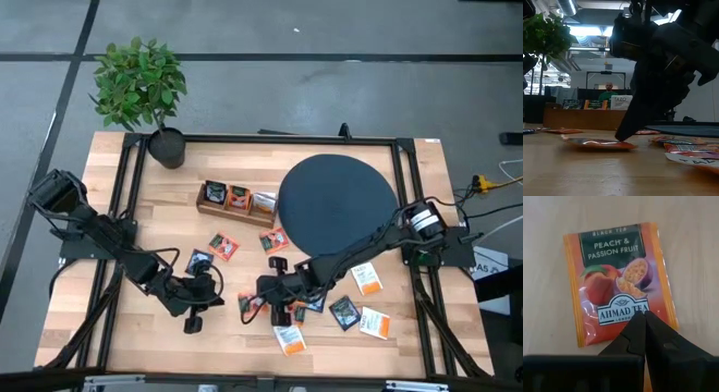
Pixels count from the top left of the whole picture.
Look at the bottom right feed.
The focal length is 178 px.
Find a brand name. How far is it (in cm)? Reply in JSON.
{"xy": [616, 313], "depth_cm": 11.3}
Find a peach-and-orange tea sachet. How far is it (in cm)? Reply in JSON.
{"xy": [616, 277], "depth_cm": 11.8}
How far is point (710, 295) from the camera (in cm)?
11.6
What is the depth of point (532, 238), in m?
0.137
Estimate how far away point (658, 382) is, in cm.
7.3
